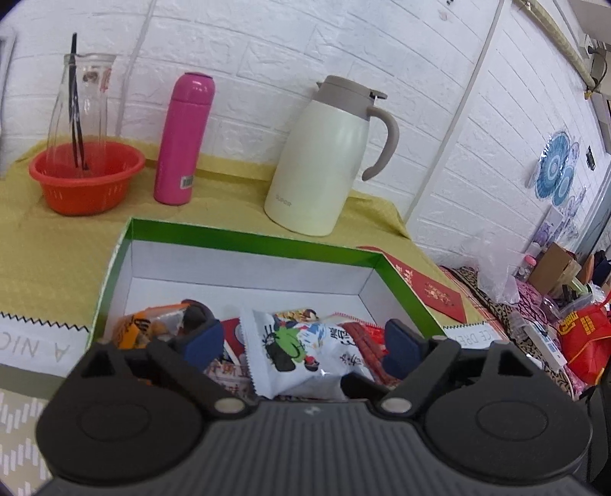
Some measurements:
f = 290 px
Which is closer: the spot at (x=350, y=281), the spot at (x=401, y=65)? Tell me briefly.
The nearer one is the spot at (x=350, y=281).
Who's closer to the camera, the spot at (x=474, y=241) or the spot at (x=186, y=73)? Tell me briefly.
The spot at (x=186, y=73) is closest.
How far away from the viewer does the spot at (x=429, y=214) sit? I need it in m. Tell me briefly.
I'd say 0.723 m.
How far are the spot at (x=474, y=241) and the spot at (x=233, y=242) from each other? I need it in m. Tell me briefly.
0.878 m
How far apart, point to point, are the spot at (x=350, y=281) and the spot at (x=401, y=65)? I need it in m. Tell me briefly.
About 0.446 m.
